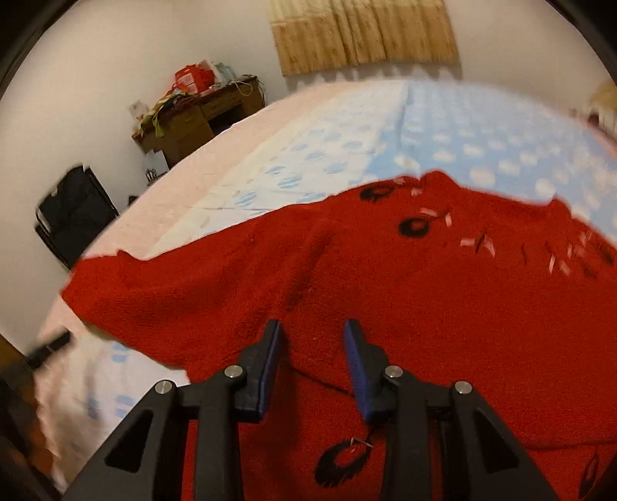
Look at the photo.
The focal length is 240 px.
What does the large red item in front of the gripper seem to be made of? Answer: It seems to be made of soft fabric.
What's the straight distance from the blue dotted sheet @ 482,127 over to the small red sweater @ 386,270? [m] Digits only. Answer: 0.378
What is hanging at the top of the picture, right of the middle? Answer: It is a tan or yellowish curtain.
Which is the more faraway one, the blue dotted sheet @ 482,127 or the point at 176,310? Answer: blue dotted sheet @ 482,127
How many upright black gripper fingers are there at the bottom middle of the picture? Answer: There are two upright black gripper fingers.
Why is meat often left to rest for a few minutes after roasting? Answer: Resting helps the meat hold on to its juices when it is cut.
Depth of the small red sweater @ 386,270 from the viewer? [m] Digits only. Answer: 0.138
